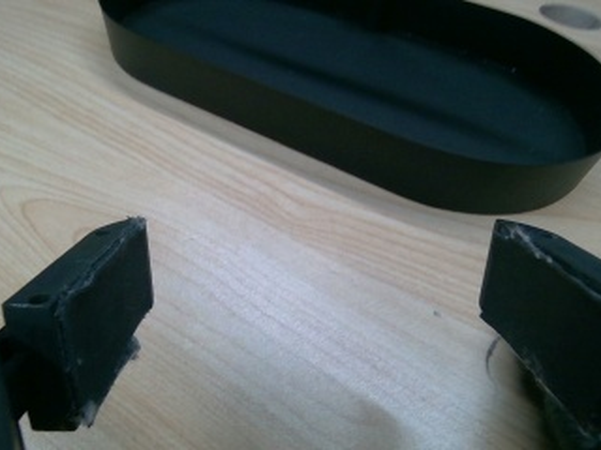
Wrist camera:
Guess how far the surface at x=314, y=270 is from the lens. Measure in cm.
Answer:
Approximately 15.5 cm
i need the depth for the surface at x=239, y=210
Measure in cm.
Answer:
Approximately 17.1 cm
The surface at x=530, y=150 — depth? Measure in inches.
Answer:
Approximately 8.5 in
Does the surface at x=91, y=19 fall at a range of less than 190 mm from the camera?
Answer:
No
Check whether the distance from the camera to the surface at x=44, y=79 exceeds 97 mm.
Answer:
Yes
